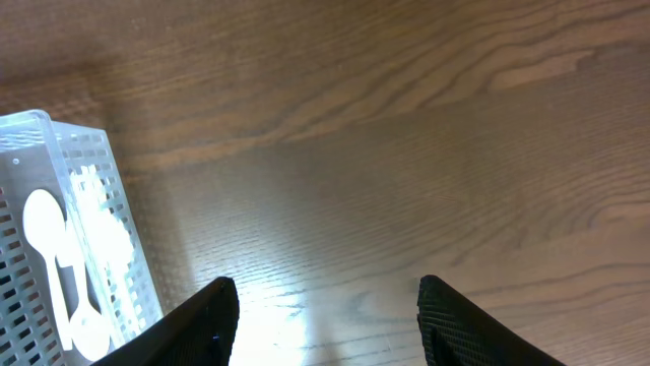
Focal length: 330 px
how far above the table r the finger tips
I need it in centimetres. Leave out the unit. 25.5
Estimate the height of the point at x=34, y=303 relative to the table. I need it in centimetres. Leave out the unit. 1.9
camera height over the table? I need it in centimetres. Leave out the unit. 34.5
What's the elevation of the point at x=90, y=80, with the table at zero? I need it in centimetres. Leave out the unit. 0.0
